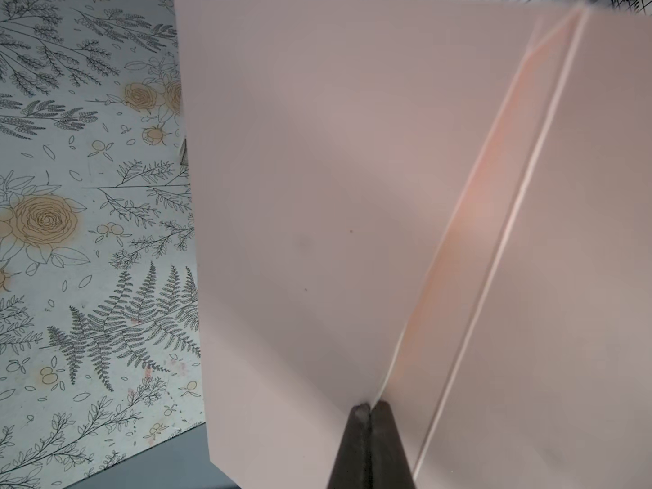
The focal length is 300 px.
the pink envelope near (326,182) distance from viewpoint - 3.1 inches
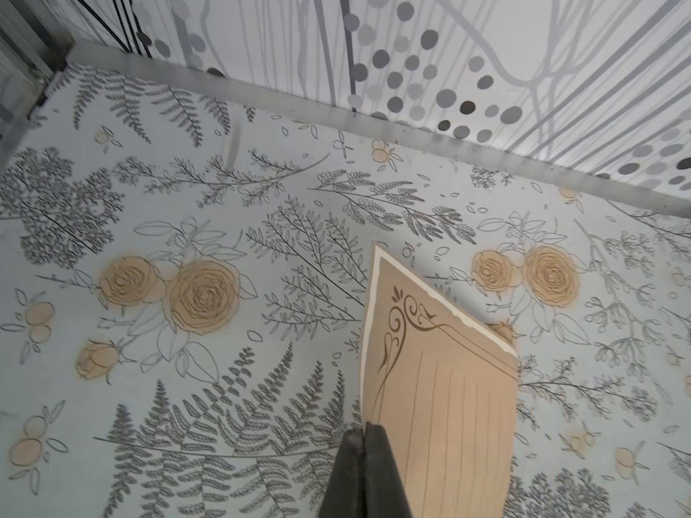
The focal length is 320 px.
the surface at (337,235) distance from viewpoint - 8.5 inches
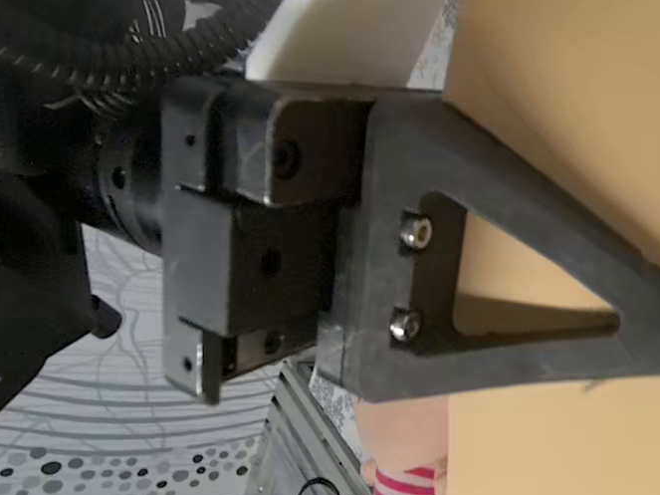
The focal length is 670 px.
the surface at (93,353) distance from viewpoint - 29.8 inches
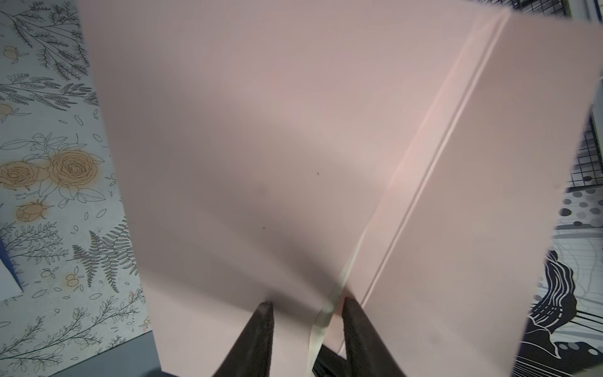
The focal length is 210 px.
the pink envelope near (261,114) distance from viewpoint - 2.3 inches
